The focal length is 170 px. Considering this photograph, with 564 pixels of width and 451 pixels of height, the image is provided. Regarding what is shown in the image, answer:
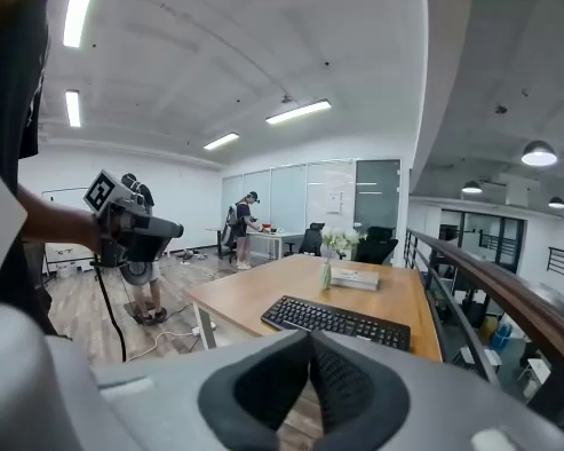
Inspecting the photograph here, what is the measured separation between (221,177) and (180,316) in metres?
5.356

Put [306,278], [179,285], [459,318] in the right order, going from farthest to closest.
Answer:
[179,285] → [306,278] → [459,318]

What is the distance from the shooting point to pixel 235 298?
708mm

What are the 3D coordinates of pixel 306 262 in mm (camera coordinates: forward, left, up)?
(1267, -178, -280)

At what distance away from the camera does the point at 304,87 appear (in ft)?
9.626

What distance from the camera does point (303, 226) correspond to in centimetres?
418.7

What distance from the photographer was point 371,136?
3.176 metres

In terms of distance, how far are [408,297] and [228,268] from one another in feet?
11.736

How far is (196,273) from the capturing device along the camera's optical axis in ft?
10.886

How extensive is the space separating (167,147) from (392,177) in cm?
586.9

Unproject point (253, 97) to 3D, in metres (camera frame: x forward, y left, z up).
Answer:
(3.462, 0.705, 2.817)

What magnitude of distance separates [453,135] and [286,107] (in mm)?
3907

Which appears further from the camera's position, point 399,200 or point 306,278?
point 399,200

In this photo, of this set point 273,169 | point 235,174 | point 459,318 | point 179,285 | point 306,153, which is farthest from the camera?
point 235,174

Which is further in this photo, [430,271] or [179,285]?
[179,285]

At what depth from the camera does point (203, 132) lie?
16.631 ft

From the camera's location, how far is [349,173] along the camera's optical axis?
3.496m

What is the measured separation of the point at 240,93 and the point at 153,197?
11.964 feet

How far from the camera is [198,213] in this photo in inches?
221.46

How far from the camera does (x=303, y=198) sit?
13.726 ft

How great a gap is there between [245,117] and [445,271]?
8173 mm

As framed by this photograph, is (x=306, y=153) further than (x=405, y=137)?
Yes

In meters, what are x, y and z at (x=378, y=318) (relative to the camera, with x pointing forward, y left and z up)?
(0.416, -0.281, -0.277)
